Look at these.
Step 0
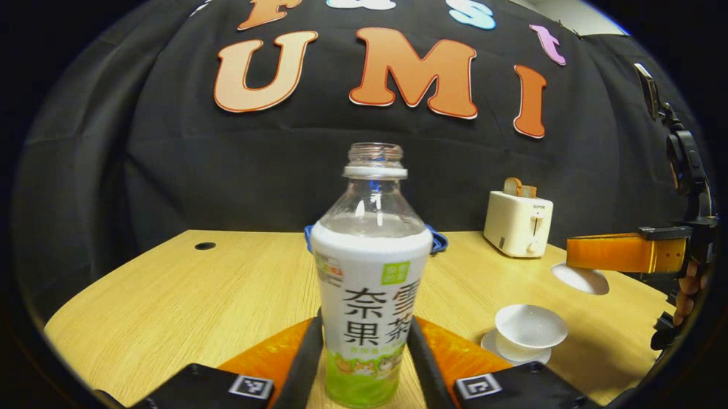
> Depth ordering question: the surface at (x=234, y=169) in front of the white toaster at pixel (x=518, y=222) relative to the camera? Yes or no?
No.
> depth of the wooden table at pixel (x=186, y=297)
25.9cm.
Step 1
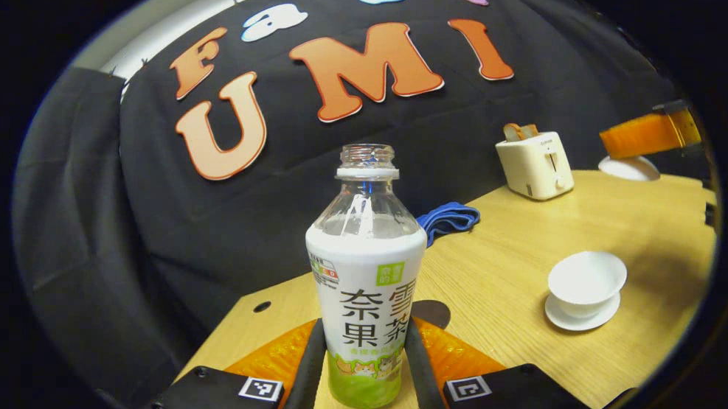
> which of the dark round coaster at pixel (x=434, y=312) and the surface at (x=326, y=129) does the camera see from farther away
The surface at (x=326, y=129).
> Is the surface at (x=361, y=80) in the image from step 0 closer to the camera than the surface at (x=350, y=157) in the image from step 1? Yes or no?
No.
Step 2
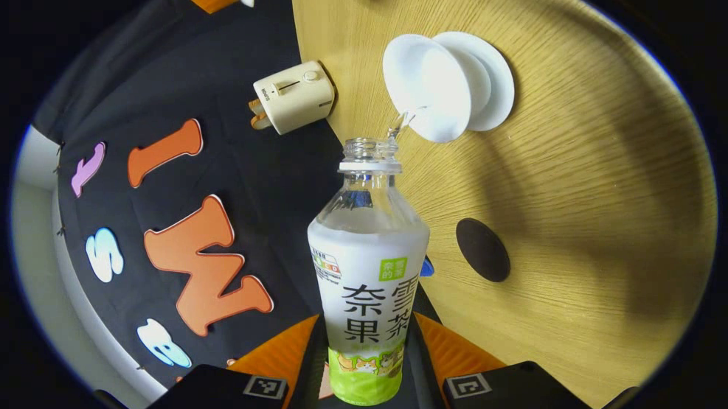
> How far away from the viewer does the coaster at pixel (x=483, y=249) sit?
27.6cm.
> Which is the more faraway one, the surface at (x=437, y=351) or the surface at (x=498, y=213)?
The surface at (x=498, y=213).
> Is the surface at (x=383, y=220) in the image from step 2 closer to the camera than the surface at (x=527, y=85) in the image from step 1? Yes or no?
Yes.
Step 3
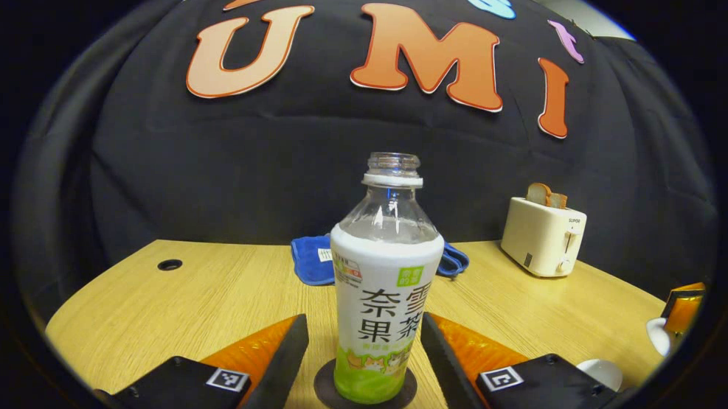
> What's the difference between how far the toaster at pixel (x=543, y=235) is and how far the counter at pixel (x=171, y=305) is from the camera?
16.7cm.
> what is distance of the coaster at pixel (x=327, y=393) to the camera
13.6cm.
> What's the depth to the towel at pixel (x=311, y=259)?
43.6cm.
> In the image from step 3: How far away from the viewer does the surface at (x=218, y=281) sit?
32.8cm.
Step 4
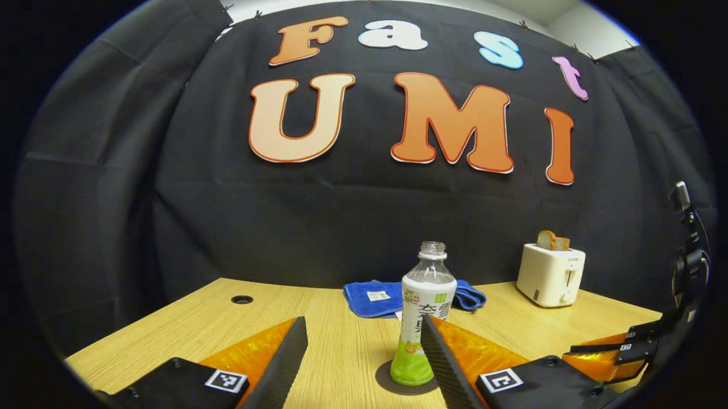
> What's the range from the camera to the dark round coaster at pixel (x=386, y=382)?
23.0cm.
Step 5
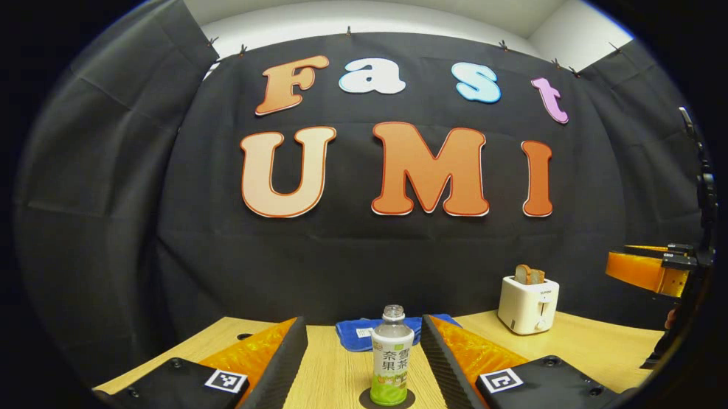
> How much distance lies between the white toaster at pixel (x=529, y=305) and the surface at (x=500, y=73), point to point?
108.9cm.
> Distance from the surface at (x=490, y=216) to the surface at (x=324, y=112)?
68.2cm.
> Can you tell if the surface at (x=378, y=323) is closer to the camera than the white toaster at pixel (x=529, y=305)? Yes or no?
No.
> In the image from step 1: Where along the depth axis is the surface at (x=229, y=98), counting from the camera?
55.7cm.
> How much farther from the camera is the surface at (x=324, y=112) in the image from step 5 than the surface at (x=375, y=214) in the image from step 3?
63.8cm.
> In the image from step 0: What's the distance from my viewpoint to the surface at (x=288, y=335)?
10.8cm.
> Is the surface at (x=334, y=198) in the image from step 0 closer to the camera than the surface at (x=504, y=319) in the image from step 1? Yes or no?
No.
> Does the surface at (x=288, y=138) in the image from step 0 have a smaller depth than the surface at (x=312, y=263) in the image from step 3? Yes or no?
No.
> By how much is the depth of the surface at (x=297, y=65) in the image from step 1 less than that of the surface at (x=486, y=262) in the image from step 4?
8.6cm.
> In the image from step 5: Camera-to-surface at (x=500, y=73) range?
80.8cm.
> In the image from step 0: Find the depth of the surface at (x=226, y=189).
59.1cm.
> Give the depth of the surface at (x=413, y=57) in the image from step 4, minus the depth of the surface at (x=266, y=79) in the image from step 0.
8.5cm.
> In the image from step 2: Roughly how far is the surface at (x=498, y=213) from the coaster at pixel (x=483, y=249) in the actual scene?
8.2cm.
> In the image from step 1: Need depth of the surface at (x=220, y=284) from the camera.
63.3cm.
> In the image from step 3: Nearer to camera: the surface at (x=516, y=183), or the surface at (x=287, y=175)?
The surface at (x=287, y=175).
